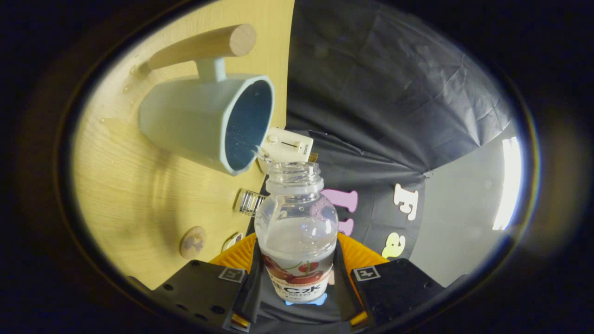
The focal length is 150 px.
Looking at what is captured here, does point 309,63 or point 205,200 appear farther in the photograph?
point 309,63

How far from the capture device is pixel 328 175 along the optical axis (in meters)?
1.02

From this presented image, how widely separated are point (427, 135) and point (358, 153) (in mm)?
599

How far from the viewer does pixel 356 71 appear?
57.0cm

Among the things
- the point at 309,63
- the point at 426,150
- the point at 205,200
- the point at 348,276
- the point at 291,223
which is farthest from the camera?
the point at 426,150

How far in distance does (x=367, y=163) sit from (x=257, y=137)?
1.17 metres

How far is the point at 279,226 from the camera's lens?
0.10 m

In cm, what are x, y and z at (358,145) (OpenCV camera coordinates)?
(46.0, -25.3, 113.7)

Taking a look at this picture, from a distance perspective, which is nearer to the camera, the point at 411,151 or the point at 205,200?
the point at 205,200

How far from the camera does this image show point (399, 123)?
80.4 centimetres

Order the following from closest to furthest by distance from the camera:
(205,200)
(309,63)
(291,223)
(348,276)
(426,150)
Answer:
(348,276) → (291,223) → (205,200) → (309,63) → (426,150)

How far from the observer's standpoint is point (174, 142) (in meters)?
0.06

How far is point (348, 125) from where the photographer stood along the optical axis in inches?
38.54

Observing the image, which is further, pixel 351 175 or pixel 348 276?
pixel 351 175

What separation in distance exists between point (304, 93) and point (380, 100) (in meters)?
0.46

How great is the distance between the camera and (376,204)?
0.99m

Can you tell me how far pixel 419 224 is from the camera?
1014 mm

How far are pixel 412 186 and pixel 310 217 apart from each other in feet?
4.86

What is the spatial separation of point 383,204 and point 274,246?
44.44 inches

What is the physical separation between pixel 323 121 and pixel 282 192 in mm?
1022

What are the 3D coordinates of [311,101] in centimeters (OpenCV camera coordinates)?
(6.8, -51.3, 85.8)

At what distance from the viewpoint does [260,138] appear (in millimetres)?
116

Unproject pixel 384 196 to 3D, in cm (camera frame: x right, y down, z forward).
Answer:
(63.9, 20.6, 103.4)
